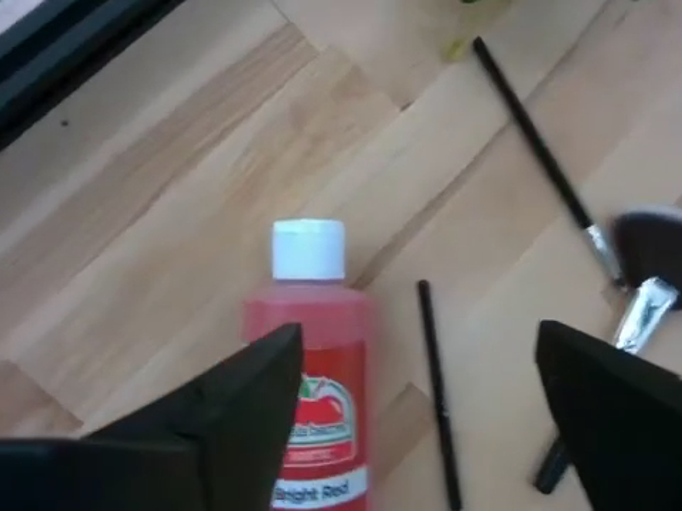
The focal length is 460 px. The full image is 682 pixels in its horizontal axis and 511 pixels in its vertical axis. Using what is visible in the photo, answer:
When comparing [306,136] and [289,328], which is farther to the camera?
[306,136]

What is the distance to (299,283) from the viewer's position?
6.46 inches

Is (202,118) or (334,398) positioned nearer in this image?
(334,398)

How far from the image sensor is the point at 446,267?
20.8 cm

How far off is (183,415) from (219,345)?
0.132 metres

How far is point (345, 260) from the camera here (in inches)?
7.98

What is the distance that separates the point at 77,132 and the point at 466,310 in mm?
179

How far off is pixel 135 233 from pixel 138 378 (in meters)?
0.058

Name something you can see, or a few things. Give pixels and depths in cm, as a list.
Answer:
- thin brush [435,383]: 20.4 cm

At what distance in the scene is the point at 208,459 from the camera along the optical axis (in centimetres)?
6.4

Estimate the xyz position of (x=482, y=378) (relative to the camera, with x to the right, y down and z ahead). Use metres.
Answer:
(0.066, 0.057, 0.209)

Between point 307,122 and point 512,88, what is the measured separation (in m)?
0.099

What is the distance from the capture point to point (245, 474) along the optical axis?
0.076 m

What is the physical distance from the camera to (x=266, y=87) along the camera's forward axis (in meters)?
0.201

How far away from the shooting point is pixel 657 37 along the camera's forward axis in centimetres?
22.8

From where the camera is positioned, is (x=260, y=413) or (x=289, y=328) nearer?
(x=260, y=413)

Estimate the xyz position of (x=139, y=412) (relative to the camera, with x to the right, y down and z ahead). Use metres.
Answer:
(-0.029, 0.023, 0.068)

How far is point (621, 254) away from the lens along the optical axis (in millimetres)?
214
